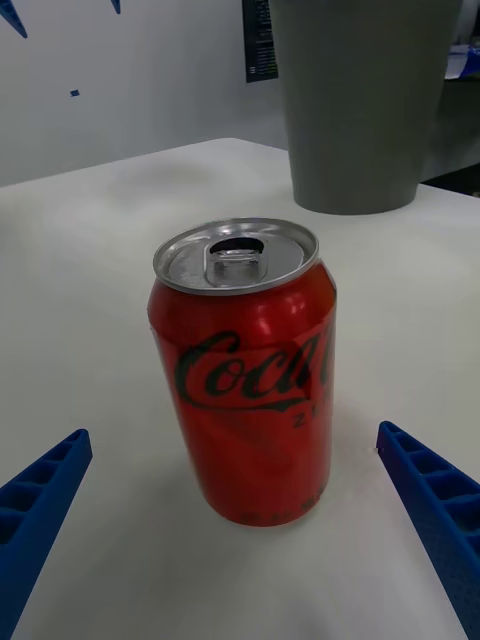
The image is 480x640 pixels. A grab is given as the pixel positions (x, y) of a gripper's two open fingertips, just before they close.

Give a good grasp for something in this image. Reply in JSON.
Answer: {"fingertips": [[130, 344], [363, 320]]}

